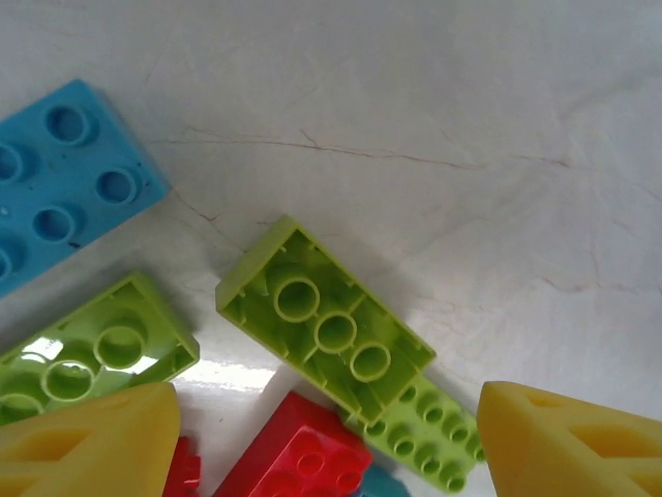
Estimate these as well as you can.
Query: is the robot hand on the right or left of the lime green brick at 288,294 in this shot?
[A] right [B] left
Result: A
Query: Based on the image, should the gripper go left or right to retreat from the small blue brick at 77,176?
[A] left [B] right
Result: B
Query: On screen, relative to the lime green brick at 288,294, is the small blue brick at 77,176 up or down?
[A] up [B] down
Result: A
